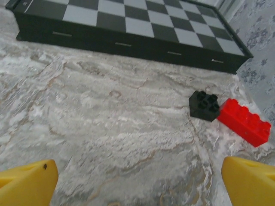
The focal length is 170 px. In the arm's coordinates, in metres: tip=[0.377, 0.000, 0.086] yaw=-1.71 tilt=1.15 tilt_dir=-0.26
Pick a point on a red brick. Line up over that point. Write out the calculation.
Red brick: at (245, 121)
Spot straight below the gripper: (120, 193)
Offset right in the picture ≈ 0.155 m
Offset up in the picture ≈ 0.085 m
Picture right, in the arm's axes = (cos(yaw), sin(yaw)) = (cos(-1.71), sin(-1.71)) = (-0.139, -0.990)
Picture up, in the arm's axes = (-sin(yaw), cos(yaw)) = (0.990, -0.139)
Move = offset right × picture right + offset up × picture up = 0.155 × (-0.139, -0.990) + 0.085 × (0.990, -0.139) = (0.063, -0.165) m
Goal = tip + move = (0.377, 0.000) + (0.063, -0.165) = (0.440, -0.165) m
Length of the move = √(0.063² + (-0.165)²) = 0.177 m
Already lined up (within 0.02 m)? 0.177 ≥ 0.02, so no
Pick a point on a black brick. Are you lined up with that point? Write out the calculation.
Black brick: at (205, 106)
Spot straight below the gripper: (120, 193)
Offset right in the picture ≈ 0.099 m
Offset up in the picture ≈ 0.097 m
Picture right, in the arm's axes = (cos(yaw), sin(yaw)) = (cos(-1.71), sin(-1.71)) = (-0.139, -0.990)
Picture up, in the arm's axes = (-sin(yaw), cos(yaw)) = (0.990, -0.139)
Move = offset right × picture right + offset up × picture up = 0.099 × (-0.139, -0.990) + 0.097 × (0.990, -0.139) = (0.082, -0.111) m
Goal = tip + move = (0.377, 0.000) + (0.082, -0.111) = (0.459, -0.111) m
Length of the move = √(0.082² + (-0.111)²) = 0.138 m
Lined up (within 0.02 m)? 0.138 ≥ 0.02, so no
